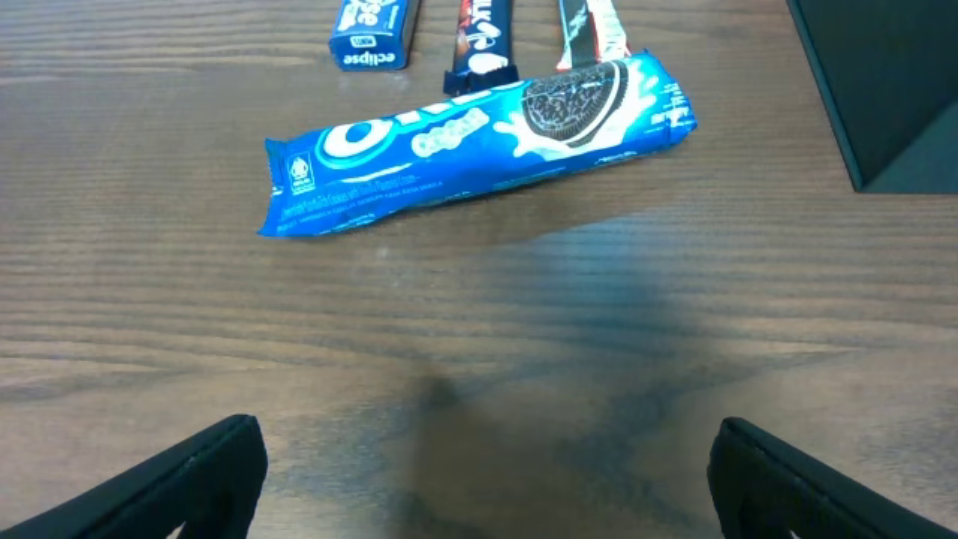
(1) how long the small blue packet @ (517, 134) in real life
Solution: 17.0 centimeters.
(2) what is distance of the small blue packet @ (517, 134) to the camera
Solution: 19.3 centimeters.
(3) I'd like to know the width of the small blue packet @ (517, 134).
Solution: 4.0 centimeters.
